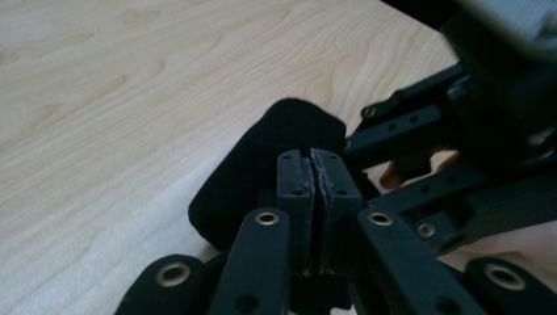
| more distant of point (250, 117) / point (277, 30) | Point (277, 30). |
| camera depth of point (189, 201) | 161 millimetres. |
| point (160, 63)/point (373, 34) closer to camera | Point (160, 63). |
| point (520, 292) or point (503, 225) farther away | Point (503, 225). |
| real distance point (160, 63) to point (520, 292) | 243 millimetres. |
